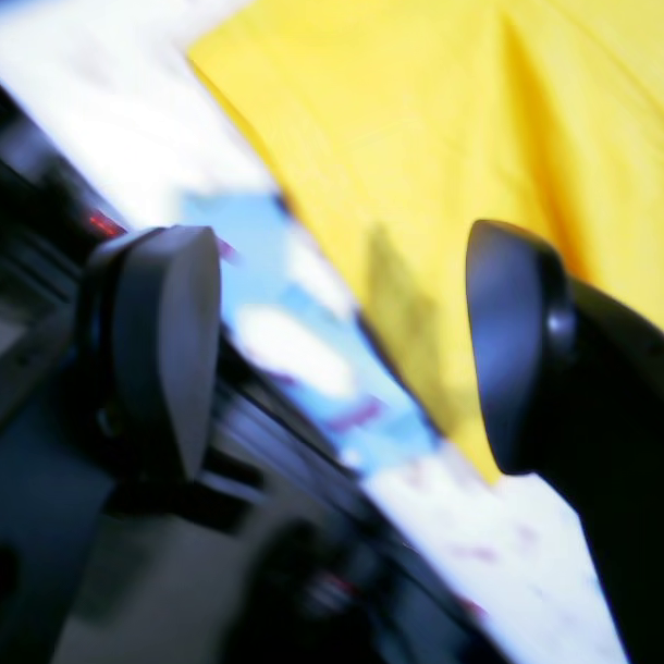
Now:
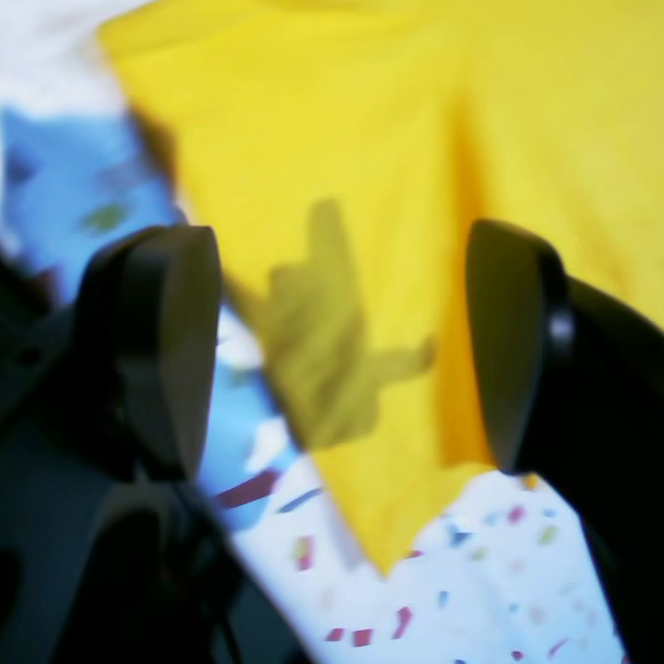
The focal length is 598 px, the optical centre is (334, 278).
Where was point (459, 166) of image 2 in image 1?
[526, 91]
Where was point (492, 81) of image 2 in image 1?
[545, 6]
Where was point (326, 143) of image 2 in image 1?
[394, 93]
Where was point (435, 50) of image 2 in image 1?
out of view
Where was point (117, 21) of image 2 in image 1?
[202, 25]
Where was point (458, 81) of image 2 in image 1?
[511, 13]
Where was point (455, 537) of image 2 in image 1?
hidden
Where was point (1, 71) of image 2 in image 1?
[121, 84]
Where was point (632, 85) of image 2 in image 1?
out of view
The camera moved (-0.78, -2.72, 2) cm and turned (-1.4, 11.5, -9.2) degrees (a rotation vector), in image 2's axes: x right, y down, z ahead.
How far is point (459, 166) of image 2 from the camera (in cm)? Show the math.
Match in image 1: (526, 91)
Lens distortion: small
Without the rotation = (526, 91) rotated by (1.4, -11.5, 9.2) degrees = (428, 107)
Shift in y = 107 − 166 = -59 px
Pixels from centre = 107 − 278 = -171 px
Depth = (focal length × move down − pixels from centre × move ahead) / shift = (598 × (-2.72) − (-171) × 2) / (-59) = (-1626.56 − (-342)) / (-59) = -1284.56 / (-59) = 21.8 cm
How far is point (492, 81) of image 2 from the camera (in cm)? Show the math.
Match in image 1: (545, 6)
Lens distortion: small
Without the rotation = (545, 6) rotated by (1.4, -11.5, 9.2) degrees = (459, 30)
Shift in y = 30 − 81 = -51 px
Pixels from centre = 30 − 278 = -248 px
Depth = (focal length × move down − pixels from centre × move ahead) / shift = (598 × (-2.72) − (-248) × 2) / (-51) = (-1626.56 − (-496)) / (-51) = -1130.56 / (-51) = 22.2 cm
